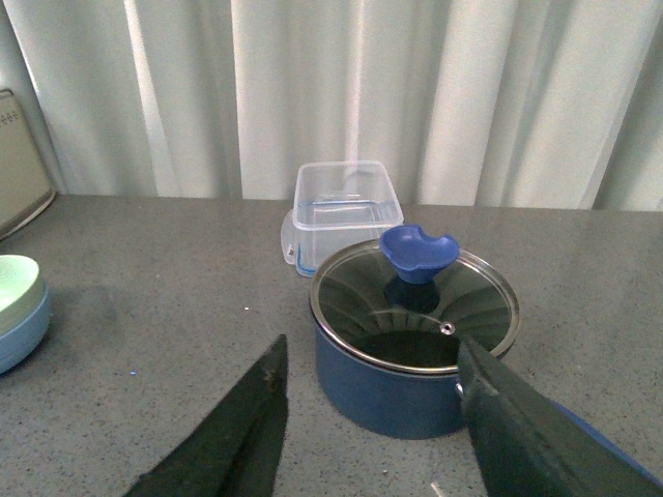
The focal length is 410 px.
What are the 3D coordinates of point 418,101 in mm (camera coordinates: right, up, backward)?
(132, 234, -633)

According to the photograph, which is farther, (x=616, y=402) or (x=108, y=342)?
(x=108, y=342)

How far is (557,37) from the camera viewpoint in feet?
1.873

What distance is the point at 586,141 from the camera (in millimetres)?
636

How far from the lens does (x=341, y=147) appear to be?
66.9 cm

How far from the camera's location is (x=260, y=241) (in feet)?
1.933

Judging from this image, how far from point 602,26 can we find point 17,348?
0.773 m

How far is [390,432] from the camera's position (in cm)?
32.6

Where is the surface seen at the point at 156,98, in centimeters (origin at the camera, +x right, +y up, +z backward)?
(-26.3, 23.3, -61.5)

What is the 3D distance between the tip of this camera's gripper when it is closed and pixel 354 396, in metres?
0.236

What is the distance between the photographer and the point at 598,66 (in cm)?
57.7

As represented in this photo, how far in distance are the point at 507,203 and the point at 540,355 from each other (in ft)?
1.208

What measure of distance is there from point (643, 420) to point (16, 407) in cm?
54.0

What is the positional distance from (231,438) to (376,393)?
0.827 ft

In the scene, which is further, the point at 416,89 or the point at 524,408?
the point at 416,89

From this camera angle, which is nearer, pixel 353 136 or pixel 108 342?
pixel 108 342

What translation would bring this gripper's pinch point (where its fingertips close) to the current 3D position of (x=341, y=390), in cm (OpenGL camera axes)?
(-0.1, -8.7, -22.9)

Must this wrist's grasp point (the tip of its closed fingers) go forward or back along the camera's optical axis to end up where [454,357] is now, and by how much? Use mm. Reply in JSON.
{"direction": "forward", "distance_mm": 183}

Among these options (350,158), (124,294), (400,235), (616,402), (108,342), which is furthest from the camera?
(350,158)

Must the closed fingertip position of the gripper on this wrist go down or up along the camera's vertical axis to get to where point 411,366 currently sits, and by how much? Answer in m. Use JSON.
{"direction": "down", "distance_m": 0.054}

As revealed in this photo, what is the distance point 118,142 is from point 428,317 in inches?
24.32

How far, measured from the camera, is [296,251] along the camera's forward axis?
1.660 feet

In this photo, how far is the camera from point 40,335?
38.2cm

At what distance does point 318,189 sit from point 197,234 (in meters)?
0.210

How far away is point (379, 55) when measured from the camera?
577 mm

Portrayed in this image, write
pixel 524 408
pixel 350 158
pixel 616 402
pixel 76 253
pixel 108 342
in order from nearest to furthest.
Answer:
pixel 524 408 < pixel 616 402 < pixel 108 342 < pixel 76 253 < pixel 350 158

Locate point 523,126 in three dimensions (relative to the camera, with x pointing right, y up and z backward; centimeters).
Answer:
(30.1, 19.9, -64.4)
